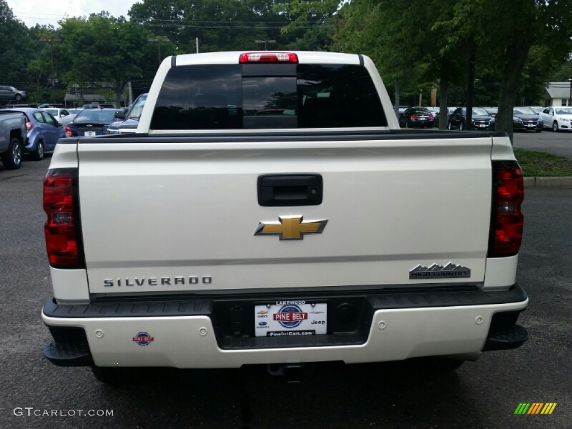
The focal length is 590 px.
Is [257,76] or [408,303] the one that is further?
[257,76]

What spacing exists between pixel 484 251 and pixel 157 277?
63.7 inches

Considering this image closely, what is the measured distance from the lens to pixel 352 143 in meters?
2.83

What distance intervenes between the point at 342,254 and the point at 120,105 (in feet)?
232

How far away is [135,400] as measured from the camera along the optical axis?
143 inches

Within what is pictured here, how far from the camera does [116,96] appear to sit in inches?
2849

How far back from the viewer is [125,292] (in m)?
2.87

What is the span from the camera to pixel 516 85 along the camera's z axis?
13.8 meters

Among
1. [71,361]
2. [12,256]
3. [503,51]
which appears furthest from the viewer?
[503,51]

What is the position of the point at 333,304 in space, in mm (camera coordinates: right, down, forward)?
(237, 444, 2945)

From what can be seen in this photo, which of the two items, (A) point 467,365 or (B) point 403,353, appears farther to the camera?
(A) point 467,365

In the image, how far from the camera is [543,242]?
7.48 metres

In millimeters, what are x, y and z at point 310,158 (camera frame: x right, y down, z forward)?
(119, -269, 2842)

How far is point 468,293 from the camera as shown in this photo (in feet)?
9.80

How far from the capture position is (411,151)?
2859 millimetres

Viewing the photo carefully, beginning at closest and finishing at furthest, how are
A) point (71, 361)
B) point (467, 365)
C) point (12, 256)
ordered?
point (71, 361) < point (467, 365) < point (12, 256)

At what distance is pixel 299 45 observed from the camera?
65000 millimetres

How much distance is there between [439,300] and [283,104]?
2.26 meters

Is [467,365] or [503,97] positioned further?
[503,97]

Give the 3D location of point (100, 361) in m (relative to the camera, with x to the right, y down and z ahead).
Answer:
(-0.90, 0.71, 2.88)

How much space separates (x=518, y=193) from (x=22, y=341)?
3707 mm

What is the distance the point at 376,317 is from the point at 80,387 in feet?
6.89

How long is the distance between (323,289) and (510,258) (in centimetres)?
96
